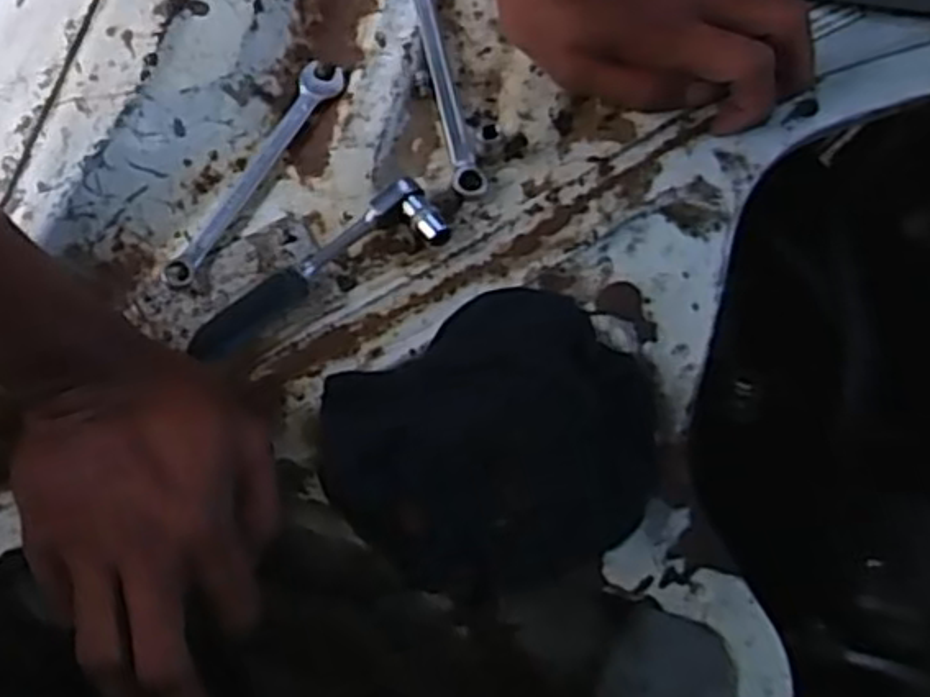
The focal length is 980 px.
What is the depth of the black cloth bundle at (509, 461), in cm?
44.2
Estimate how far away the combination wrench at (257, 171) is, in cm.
48.8
